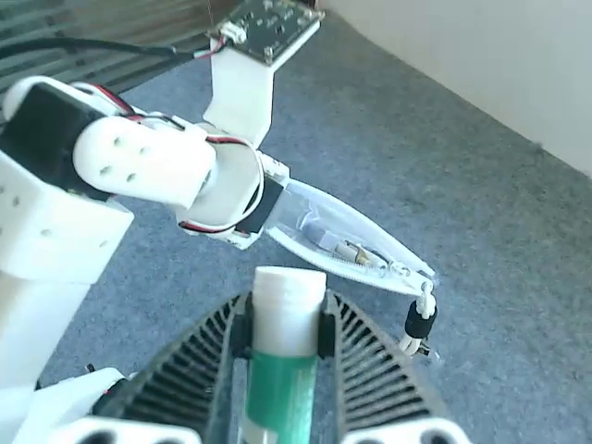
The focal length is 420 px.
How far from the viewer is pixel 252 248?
0.458 metres

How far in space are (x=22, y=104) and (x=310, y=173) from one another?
383 mm

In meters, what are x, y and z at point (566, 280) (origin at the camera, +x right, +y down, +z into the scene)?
(0.264, 0.059, 0.426)

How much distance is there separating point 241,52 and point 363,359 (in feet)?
0.452

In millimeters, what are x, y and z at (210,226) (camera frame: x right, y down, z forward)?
(-45, 2, 194)

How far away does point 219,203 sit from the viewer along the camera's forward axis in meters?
0.192

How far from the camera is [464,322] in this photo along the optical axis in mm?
403

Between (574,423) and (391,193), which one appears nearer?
(574,423)

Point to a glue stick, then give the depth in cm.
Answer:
(288, 371), 11.4 cm

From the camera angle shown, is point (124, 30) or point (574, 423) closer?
point (574, 423)

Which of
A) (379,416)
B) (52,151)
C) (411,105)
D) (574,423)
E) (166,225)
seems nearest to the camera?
(379,416)

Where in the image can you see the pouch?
(342, 242)

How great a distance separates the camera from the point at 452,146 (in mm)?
542

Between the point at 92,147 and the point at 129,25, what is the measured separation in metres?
0.583

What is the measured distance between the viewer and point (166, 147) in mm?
161

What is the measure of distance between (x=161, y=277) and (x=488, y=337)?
13.09 inches

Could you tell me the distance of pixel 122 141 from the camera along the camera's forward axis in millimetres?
150

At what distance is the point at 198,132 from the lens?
179mm

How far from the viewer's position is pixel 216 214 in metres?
0.193

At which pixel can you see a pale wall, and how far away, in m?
(481, 65), 0.552 m
